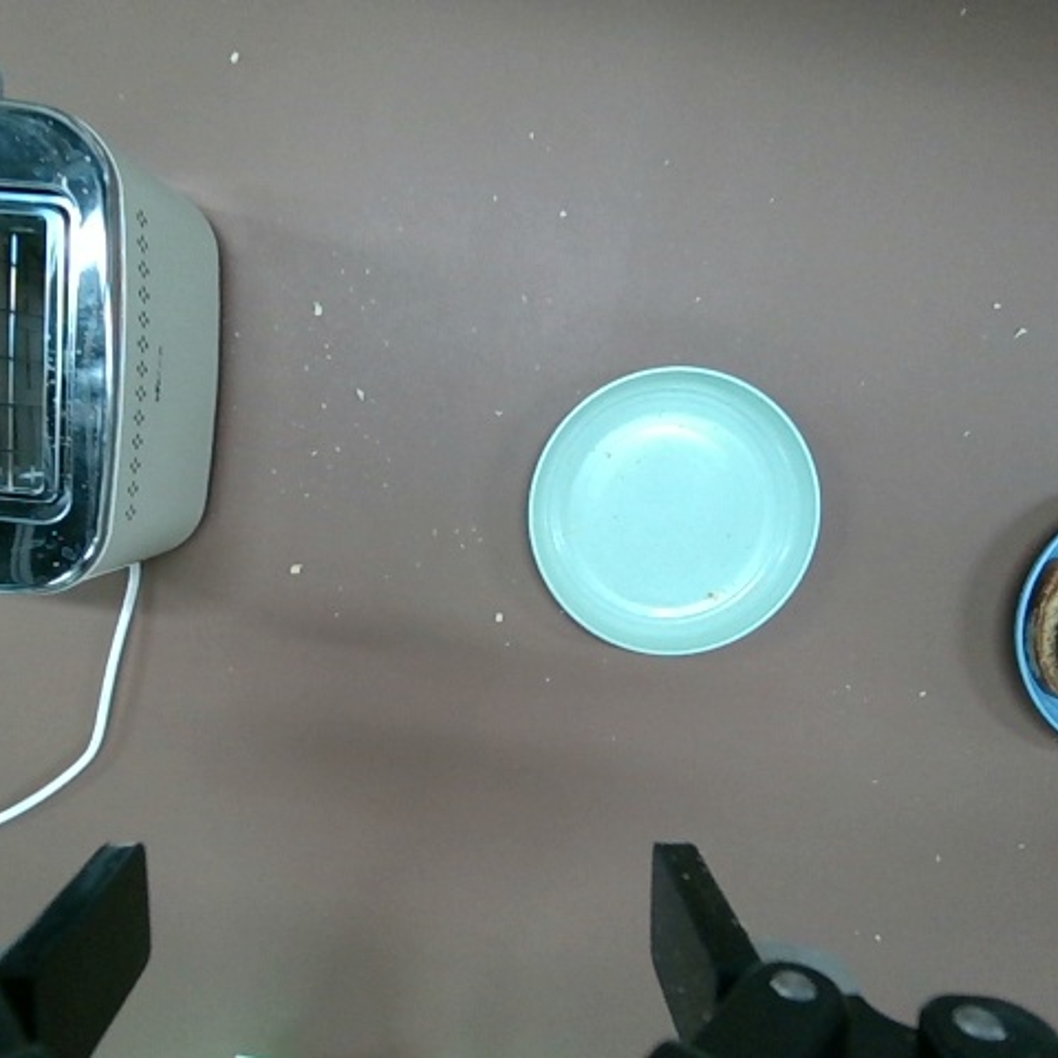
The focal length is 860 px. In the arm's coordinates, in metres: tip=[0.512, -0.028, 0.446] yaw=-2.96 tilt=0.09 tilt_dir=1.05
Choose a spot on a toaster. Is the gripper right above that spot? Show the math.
Toaster: at (12, 351)
Going straight down, the gripper lands at: (477, 528)
Gap right in the image ≈ -0.235 m
Gap up in the image ≈ 0.120 m
Image right, in the arm's axes = (cos(yaw), sin(yaw)) = (cos(-2.96), sin(-2.96)) = (-0.984, -0.181)
Image up, in the arm's axes = (-sin(yaw), cos(yaw)) = (0.181, -0.984)
Move = gap right × image right + gap up × image up = -0.235 × (-0.984, -0.181) + 0.120 × (0.181, -0.984) = (0.253, -0.076) m
New position = tip + move = (0.512, -0.028) + (0.253, -0.076) = (0.765, -0.104) m
Distance to move = √(0.253² + (-0.076)²) = 0.264 m
Lined up (within 0.02 m)? 0.264 ≥ 0.02, so no
